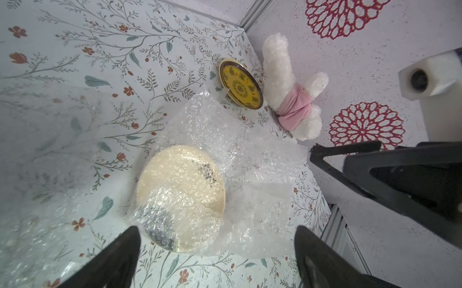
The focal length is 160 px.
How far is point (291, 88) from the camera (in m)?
0.45
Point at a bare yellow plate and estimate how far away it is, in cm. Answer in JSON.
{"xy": [241, 83], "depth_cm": 46.5}
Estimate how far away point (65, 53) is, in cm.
23.8
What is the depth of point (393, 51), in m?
0.42
